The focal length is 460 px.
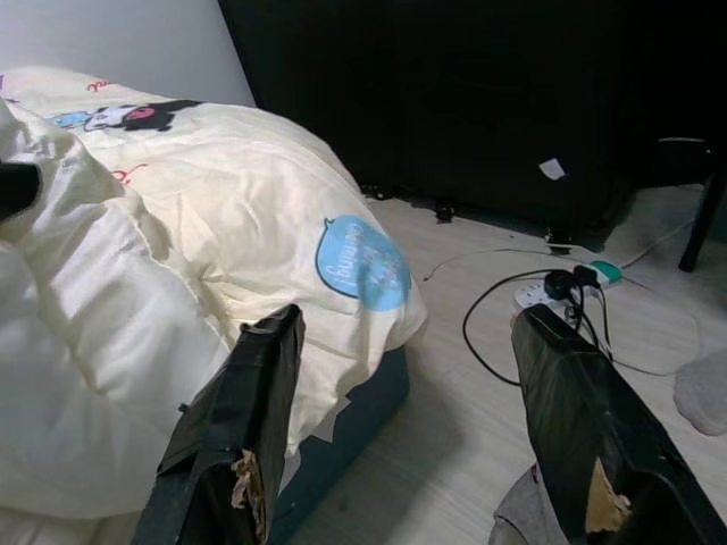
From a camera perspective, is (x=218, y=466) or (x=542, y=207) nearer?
(x=218, y=466)

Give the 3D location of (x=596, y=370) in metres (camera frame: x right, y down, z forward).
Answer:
(0.040, 0.018, 0.078)

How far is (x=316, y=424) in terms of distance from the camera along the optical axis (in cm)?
32.7

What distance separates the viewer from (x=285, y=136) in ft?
1.486

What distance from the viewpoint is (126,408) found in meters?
0.245

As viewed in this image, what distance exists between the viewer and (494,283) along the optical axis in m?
0.938

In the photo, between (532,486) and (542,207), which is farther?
(542,207)

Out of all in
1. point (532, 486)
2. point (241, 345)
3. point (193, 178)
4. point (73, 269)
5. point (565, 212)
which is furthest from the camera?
point (565, 212)

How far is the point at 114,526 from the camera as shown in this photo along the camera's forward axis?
0.271 m

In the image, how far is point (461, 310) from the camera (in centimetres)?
89.7

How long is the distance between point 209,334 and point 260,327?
0.204 meters

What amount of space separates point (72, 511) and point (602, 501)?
0.908 feet

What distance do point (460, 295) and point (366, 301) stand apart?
591mm

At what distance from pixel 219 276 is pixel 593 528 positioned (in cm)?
31.6

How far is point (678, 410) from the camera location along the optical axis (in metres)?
0.674

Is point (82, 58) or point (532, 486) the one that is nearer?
point (532, 486)

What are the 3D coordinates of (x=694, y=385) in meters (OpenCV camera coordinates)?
(0.493, 0.177, 0.687)

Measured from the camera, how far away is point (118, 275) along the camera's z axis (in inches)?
10.86

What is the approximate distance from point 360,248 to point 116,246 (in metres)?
0.178

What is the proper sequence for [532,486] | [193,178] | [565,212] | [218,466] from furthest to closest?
1. [565,212]
2. [532,486]
3. [193,178]
4. [218,466]

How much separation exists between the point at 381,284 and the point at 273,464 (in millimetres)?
303

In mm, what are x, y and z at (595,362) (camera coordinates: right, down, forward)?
(40, 17, 80)

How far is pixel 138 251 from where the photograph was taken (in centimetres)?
29.4
